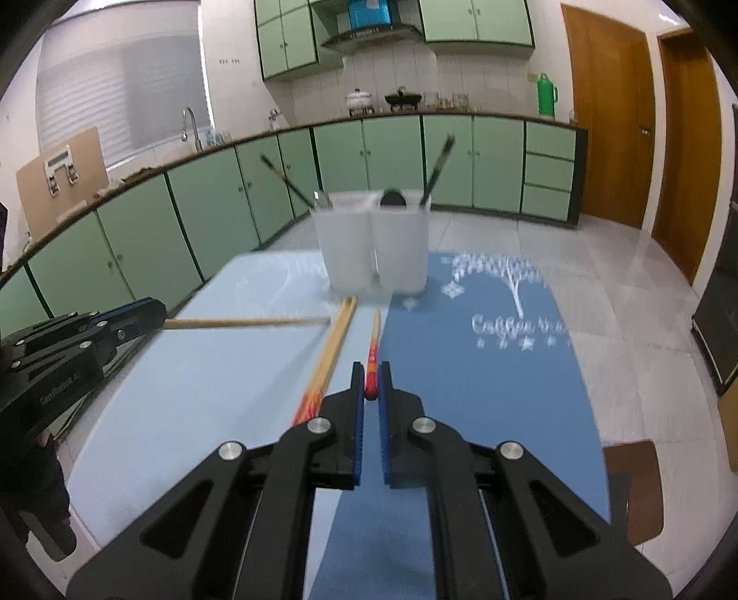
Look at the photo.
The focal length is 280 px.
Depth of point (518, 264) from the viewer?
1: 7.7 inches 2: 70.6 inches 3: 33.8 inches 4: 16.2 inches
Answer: 4
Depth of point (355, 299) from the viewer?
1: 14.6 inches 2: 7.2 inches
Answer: 1
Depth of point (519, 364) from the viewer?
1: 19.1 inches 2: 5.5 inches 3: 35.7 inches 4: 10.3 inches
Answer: 4
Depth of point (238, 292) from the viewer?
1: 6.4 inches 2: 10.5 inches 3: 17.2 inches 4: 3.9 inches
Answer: 3
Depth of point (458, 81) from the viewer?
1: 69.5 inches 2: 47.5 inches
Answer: 1
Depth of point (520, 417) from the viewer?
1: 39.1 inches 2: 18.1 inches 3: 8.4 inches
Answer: 3
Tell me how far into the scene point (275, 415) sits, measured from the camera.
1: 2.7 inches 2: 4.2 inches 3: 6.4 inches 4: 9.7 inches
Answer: 4
